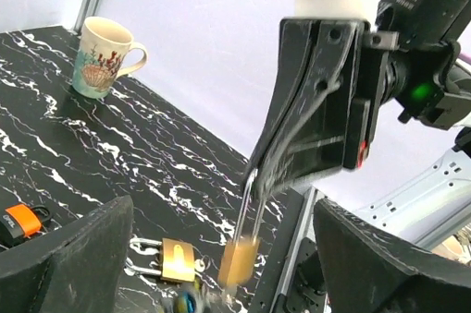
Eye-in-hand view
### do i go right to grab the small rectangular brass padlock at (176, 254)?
nope

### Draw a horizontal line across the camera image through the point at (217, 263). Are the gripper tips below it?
nope

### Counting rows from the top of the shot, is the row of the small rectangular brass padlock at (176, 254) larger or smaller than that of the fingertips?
larger

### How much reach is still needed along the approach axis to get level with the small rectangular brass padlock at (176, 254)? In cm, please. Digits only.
15.9

